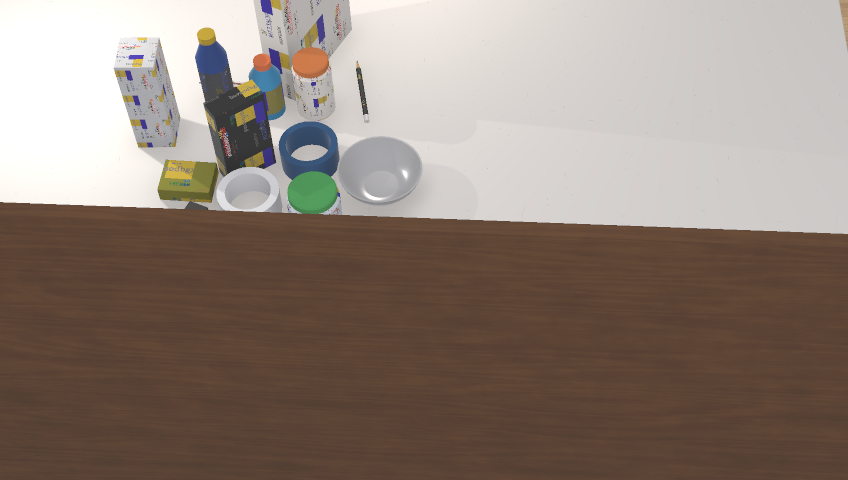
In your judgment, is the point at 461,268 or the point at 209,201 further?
the point at 209,201

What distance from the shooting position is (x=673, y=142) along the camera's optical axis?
225.1 centimetres

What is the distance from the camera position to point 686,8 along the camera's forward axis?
96.10 inches

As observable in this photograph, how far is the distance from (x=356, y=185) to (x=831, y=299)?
0.864 m

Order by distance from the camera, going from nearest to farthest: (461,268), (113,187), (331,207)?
1. (461,268)
2. (331,207)
3. (113,187)

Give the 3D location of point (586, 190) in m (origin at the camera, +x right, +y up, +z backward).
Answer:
(0.273, 0.083, -2.194)

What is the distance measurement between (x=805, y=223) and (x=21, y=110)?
137.4 centimetres

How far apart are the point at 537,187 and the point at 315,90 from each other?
41.3 cm

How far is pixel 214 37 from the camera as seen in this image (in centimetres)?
218.9

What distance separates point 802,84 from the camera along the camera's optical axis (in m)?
2.322

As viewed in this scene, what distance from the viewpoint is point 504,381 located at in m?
1.844

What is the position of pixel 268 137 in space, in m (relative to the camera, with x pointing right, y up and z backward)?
(-0.261, 0.172, -2.186)

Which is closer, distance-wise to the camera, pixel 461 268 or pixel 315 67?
pixel 461 268

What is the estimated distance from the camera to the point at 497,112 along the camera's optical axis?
2.301 metres

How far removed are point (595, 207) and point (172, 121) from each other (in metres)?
0.738

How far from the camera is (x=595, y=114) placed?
2.292m

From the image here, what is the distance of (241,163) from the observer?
2.192m

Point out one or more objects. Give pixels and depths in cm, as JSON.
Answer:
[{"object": "jar", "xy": [313, 84], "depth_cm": 221.7}]
